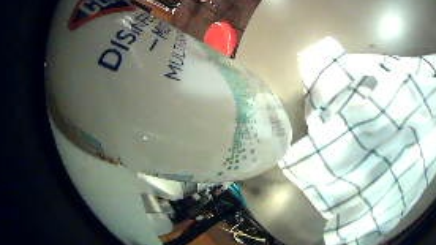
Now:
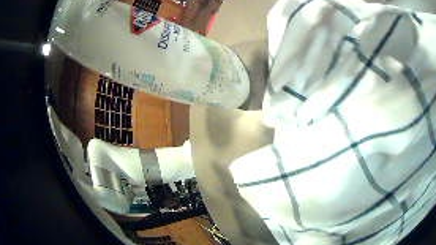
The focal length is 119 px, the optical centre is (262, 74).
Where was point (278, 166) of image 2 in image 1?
[314, 146]
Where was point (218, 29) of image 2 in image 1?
[246, 57]
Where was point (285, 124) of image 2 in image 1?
[315, 123]
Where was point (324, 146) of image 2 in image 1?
[335, 131]
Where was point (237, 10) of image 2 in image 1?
[263, 43]
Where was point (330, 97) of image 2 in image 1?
[337, 108]
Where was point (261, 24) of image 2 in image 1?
[288, 60]
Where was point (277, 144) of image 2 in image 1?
[311, 135]
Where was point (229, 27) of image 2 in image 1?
[258, 57]
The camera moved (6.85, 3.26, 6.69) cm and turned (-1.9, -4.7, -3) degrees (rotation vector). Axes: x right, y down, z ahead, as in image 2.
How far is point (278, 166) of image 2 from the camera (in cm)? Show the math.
Match in image 1: (314, 146)
Lens distortion: too large to triangulate
Estimated depth: about 7.6 cm
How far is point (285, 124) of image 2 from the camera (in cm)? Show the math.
Match in image 1: (315, 123)
Lens distortion: too large to triangulate
Estimated depth: about 8.1 cm
